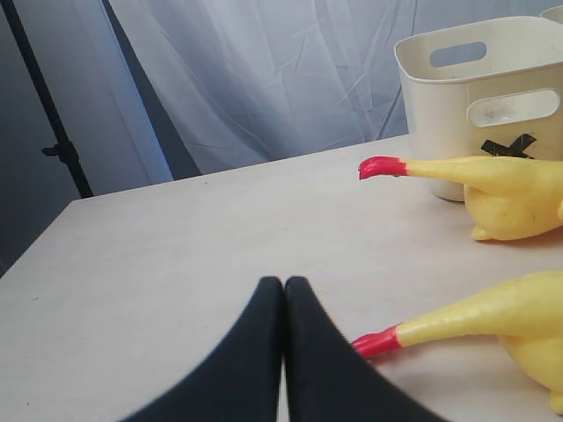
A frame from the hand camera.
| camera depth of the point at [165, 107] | 96cm |
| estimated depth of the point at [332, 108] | 84cm |
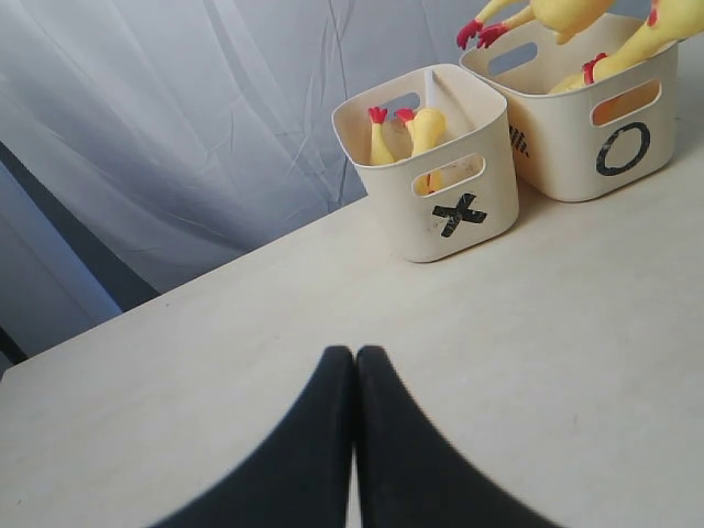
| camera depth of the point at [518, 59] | 80cm |
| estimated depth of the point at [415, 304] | 59cm |
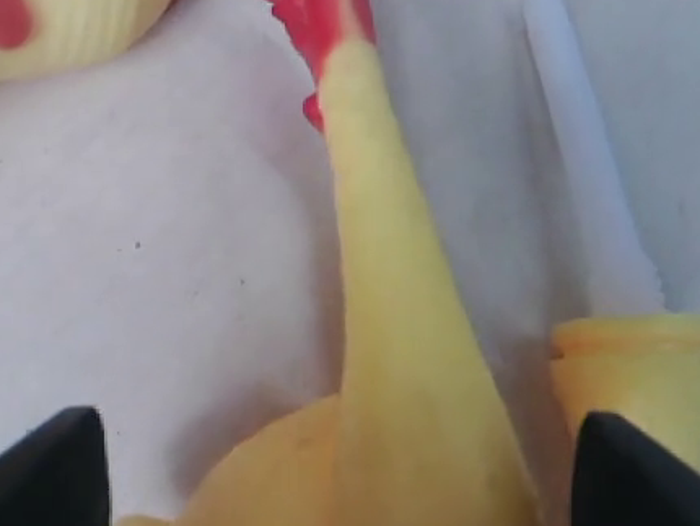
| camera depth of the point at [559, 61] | 24cm |
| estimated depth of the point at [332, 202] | 21cm |
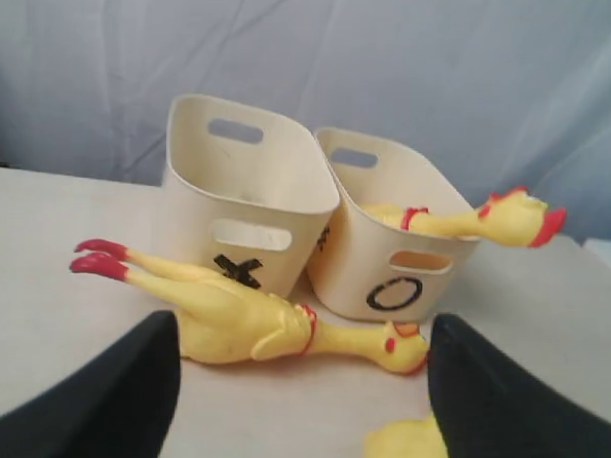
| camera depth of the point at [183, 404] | 44cm |
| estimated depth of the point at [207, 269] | 49cm |
